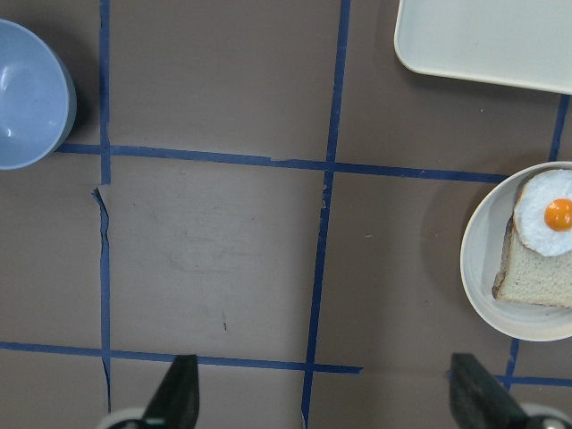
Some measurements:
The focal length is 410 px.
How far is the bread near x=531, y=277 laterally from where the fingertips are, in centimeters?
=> 25.4 cm right
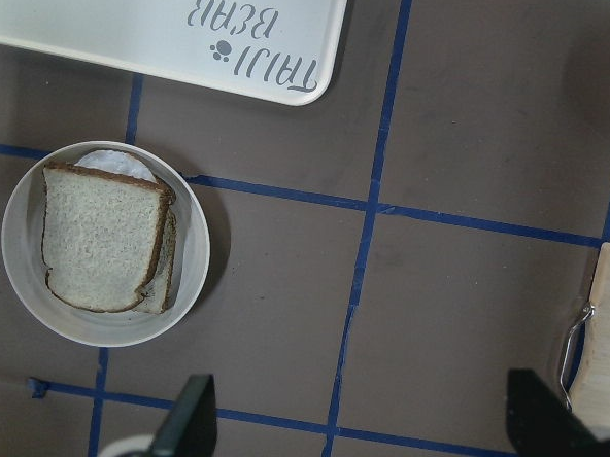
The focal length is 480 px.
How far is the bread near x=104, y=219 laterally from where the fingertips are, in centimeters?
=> 21.2 cm left
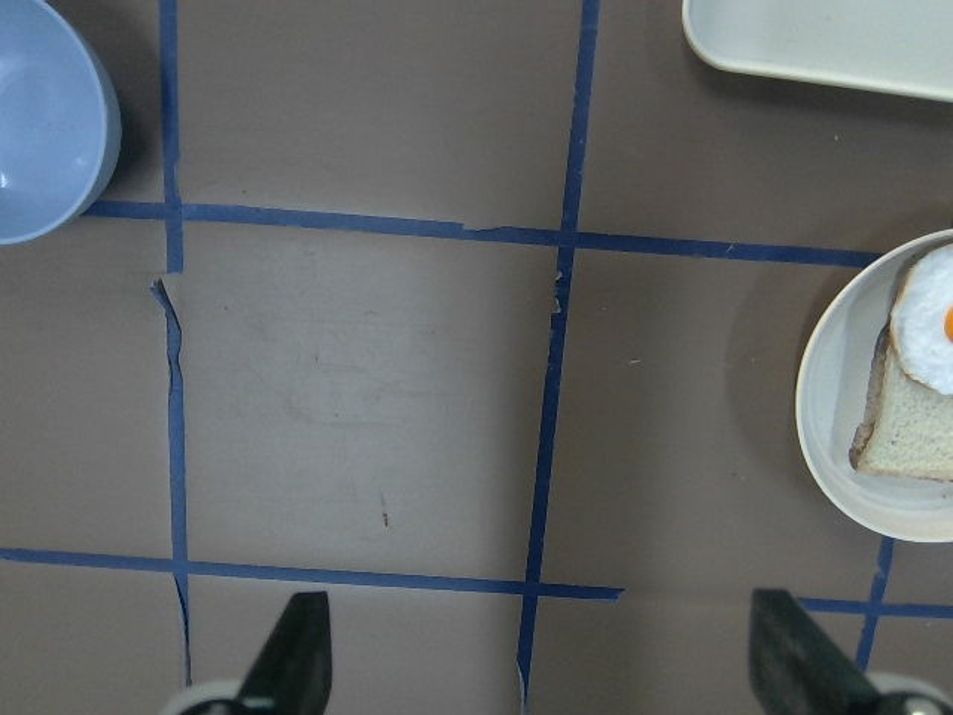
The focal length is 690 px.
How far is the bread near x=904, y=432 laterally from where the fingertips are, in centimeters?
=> 25.4 cm right
